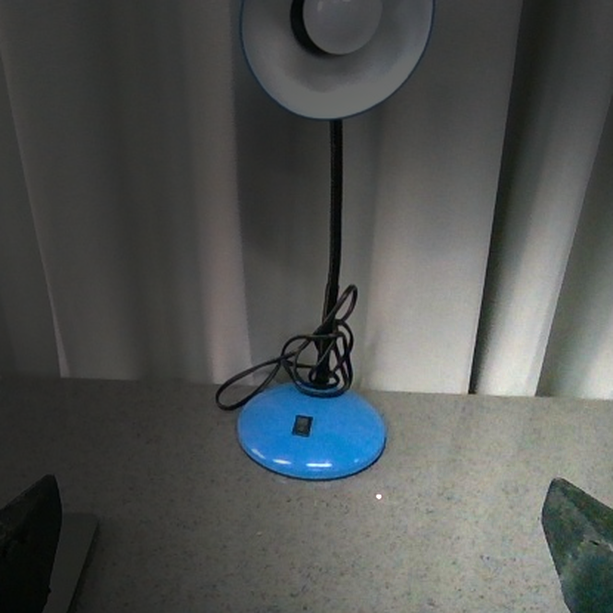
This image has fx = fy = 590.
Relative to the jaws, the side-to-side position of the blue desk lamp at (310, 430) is 0.051 meters right.
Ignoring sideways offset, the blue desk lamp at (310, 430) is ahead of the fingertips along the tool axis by 0.346 meters.
